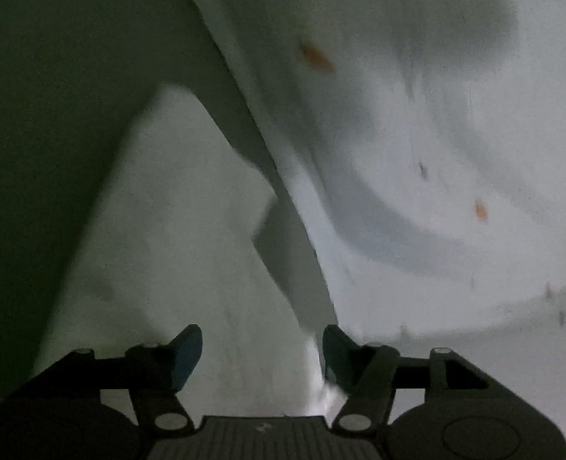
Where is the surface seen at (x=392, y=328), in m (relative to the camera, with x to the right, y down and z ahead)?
(0.324, 0.284, 0.837)

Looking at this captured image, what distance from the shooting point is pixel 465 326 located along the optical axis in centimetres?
79.9

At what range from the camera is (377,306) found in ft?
2.503

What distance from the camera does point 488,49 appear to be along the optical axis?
29.9cm

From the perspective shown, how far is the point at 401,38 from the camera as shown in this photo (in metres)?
0.327

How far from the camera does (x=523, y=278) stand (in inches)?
24.09

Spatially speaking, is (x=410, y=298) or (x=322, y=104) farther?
(x=410, y=298)

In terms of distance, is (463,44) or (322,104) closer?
(463,44)

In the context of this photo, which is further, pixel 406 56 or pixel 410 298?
pixel 410 298

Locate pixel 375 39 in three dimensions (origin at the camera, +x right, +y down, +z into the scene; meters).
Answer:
(0.124, -0.249, 0.338)

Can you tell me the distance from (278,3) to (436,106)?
0.842 feet

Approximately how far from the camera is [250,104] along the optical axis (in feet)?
1.480

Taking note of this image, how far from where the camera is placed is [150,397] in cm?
6.4

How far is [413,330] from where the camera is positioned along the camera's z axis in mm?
833

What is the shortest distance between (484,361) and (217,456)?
3.864 feet

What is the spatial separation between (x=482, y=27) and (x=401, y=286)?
569mm

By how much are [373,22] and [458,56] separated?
0.407ft

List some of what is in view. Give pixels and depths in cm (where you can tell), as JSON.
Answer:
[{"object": "carrot-print sheet", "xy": [430, 101], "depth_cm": 37.9}, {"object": "garment", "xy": [188, 213]}]
